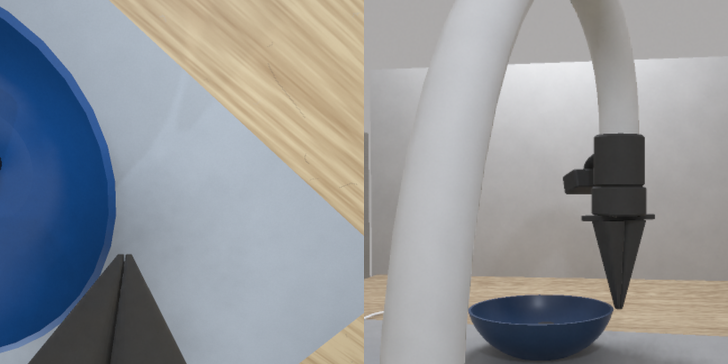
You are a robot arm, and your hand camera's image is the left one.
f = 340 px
Input: Which of these two is further from the camera: point (265, 267), point (61, 284)?
Output: point (265, 267)
Input: Which of these two is further from the camera: point (70, 265), point (244, 289)?
Output: point (244, 289)
Input: how far apart point (70, 265) and point (253, 133)
Output: approx. 4.4 inches
